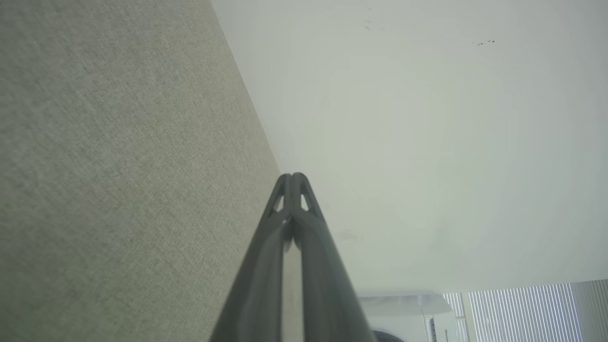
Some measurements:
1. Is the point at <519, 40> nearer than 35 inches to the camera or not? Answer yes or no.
yes
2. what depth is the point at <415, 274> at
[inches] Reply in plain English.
That's 42.4 inches.
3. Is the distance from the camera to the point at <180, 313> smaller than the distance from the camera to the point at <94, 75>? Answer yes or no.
no
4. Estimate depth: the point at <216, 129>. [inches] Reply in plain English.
I'd say 10.9 inches.
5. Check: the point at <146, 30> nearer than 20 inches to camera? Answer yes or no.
yes
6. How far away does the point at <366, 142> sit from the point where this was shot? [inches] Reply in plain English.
I'd say 27.2 inches.
